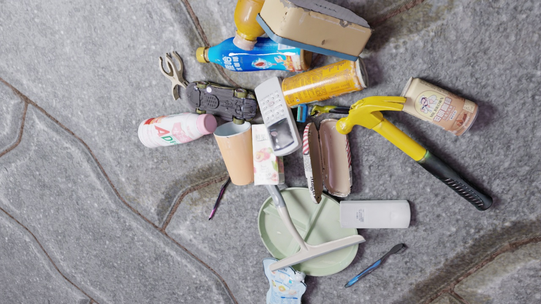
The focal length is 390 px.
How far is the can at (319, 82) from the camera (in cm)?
69.0
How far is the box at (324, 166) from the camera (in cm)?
73.9
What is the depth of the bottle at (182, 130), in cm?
82.4
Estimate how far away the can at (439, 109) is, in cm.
63.7
